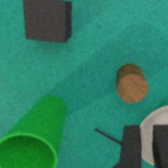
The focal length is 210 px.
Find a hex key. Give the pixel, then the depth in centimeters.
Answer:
(108,136), 36.2 centimeters

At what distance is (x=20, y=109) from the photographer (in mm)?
364

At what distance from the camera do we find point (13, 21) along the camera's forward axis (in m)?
0.314

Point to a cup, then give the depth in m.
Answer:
(29, 149), 0.303 m

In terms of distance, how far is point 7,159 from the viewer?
10.71 inches

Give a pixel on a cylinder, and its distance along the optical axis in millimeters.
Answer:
(131, 83), 272 millimeters

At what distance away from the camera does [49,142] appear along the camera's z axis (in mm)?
244

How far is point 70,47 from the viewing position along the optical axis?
1.040 feet

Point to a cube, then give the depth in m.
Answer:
(47, 20), 0.262 m

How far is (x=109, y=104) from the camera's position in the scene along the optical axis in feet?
1.127
